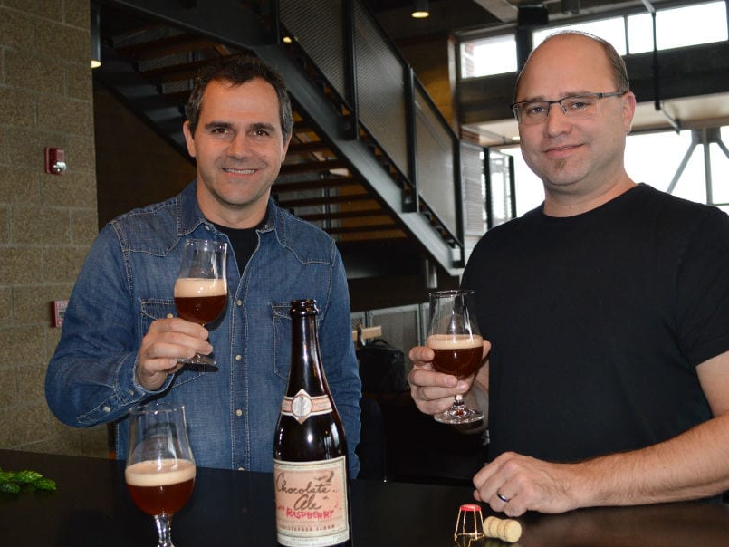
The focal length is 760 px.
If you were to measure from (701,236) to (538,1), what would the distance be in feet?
24.8

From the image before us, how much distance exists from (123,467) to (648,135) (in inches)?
497

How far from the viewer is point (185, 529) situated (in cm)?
123

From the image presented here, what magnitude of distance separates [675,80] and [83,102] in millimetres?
8795

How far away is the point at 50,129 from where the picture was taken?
3.72m

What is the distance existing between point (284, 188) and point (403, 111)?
130 centimetres

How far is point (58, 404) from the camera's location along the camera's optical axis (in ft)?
5.84

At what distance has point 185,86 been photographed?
634 centimetres

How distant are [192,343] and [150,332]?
0.40ft

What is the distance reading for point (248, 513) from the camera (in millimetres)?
1294

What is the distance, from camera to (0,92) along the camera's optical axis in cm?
353

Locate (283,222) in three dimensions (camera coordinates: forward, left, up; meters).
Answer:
(2.07, 0.22, 0.14)

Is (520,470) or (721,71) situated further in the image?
(721,71)

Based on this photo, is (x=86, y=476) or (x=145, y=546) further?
(x=86, y=476)

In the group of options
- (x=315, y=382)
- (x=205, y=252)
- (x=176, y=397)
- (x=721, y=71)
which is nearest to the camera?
(x=315, y=382)

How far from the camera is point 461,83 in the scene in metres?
12.0

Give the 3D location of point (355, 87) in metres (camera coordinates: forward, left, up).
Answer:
(6.03, 0.07, 1.47)

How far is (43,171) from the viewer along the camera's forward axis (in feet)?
12.1

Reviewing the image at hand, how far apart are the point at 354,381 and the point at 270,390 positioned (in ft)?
0.80

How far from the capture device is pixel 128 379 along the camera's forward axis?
158 cm

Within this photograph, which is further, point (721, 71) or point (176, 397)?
point (721, 71)

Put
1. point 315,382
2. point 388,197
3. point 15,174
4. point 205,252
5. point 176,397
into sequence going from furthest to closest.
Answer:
point 388,197 > point 15,174 > point 176,397 > point 205,252 > point 315,382

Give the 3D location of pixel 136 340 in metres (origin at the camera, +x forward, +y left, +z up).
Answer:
(1.96, 0.59, -0.17)
